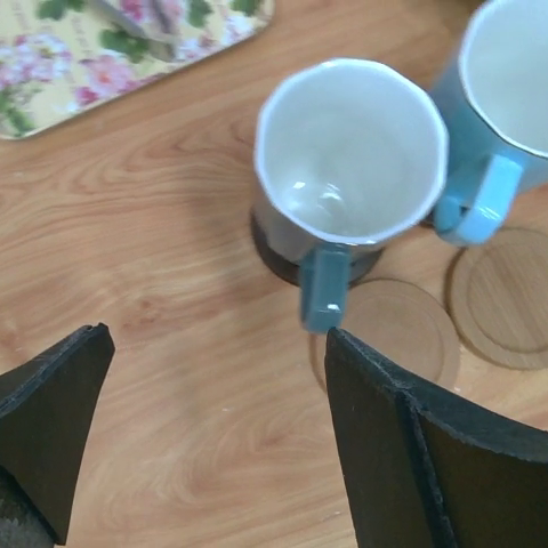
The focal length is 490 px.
If the gripper moved left, as seen from its wrist camera, would that carry it toward the mug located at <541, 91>? Answer: no
Would pulling the mug to the right bring it closer to the centre of the photo? Answer: no
If you stood in front of the camera looking at it, would the pale wooden coaster located at <522, 296> be on your right? Answer: no
